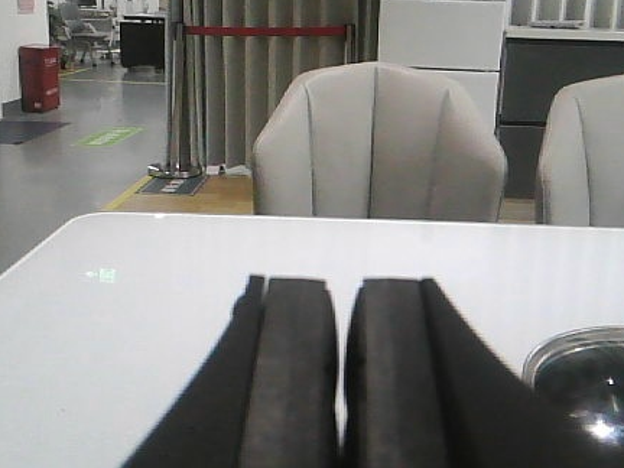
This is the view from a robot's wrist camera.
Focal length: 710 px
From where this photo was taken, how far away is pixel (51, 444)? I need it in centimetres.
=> 48.4 centimetres.
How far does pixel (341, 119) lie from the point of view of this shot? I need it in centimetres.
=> 139.3 centimetres.
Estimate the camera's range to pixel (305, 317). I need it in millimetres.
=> 104 millimetres.
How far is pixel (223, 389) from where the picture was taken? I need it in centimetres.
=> 8.8 centimetres.
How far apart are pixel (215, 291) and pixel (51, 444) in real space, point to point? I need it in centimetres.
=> 25.7 centimetres.
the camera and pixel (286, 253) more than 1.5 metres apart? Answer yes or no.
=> No.
